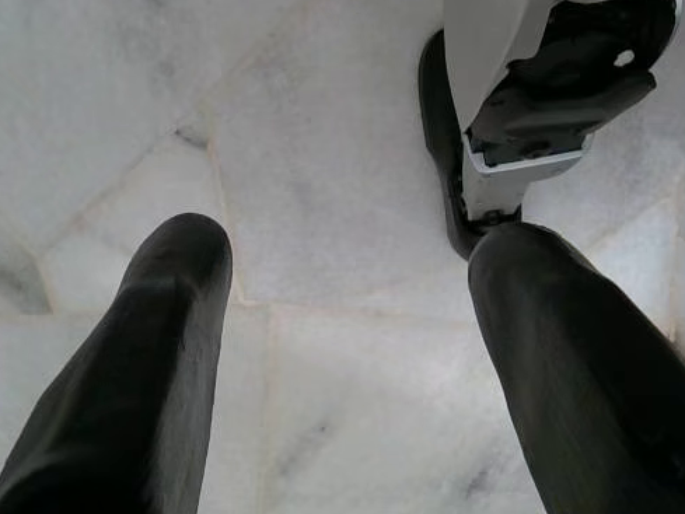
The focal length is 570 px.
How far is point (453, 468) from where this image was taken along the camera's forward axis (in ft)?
1.95

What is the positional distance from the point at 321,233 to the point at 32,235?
0.949ft

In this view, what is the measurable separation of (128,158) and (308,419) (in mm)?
314

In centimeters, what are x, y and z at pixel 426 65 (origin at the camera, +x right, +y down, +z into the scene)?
(7.0, -15.9, 46.8)

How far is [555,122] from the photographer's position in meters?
0.23

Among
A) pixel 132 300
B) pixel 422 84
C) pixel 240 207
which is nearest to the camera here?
pixel 132 300

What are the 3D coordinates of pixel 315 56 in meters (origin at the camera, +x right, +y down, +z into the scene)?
(-0.023, -0.177, 0.495)

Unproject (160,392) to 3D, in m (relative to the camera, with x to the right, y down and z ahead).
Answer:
(-0.020, 0.015, 0.061)

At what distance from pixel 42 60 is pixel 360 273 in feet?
1.18

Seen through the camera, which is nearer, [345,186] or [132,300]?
[132,300]

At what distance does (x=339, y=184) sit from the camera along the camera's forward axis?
20.70 inches

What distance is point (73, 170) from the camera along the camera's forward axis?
21.00 inches

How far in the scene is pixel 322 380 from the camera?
575 millimetres

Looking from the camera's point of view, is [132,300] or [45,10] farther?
[45,10]

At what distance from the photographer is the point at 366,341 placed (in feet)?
1.85

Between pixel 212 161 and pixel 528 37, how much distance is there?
15.26 inches

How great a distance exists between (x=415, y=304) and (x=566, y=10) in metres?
0.39

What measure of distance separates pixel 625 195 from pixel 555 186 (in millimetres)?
63

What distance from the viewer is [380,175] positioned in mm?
522

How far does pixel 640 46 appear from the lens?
0.21m

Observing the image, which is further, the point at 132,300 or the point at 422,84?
the point at 422,84

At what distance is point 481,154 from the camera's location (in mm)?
293

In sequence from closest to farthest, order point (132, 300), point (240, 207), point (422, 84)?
point (132, 300), point (422, 84), point (240, 207)
